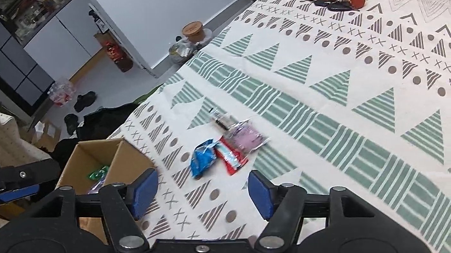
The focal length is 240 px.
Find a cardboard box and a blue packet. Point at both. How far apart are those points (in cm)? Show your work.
Cardboard box: at (89, 155), depth ≈ 44.1 cm
Blue packet: at (203, 155), depth ≈ 34.0 cm
Gap in the image plane ≈ 23.1 cm
Depth gap = 44.1 - 34.0 = 10.1 cm
Distance = √(gap in the image plane² + depth gap²) = √(23.1² + 10.1²) = 25.2 cm
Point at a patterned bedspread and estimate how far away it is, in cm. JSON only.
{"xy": [348, 94], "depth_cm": 30.0}
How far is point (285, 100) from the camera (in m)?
0.359
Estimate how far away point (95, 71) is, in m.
2.216
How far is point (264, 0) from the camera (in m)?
0.570
